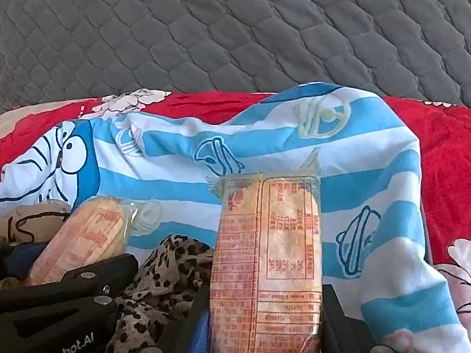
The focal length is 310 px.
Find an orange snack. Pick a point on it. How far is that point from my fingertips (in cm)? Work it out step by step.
Where the fingertips would meet: pixel (270, 300), depth ≈ 12.9 cm
Orange snack: pixel (266, 275), depth ≈ 10.3 cm
Forward = object depth − fingertip depth = 10.3 − 12.9 = -2.6 cm
Right of the fingertips ≈ -0.2 cm
Down from the fingertips ≈ -1.6 cm
Total distance = √(forward² + right² + down²) = √((-2.6)² + (-0.2)² + (-1.6)²) = 3.1 cm
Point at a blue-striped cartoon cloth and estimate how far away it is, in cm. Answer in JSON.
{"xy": [342, 136], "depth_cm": 17.6}
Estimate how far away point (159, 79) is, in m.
0.437
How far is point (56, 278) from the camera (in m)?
0.131
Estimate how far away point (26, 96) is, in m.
0.480
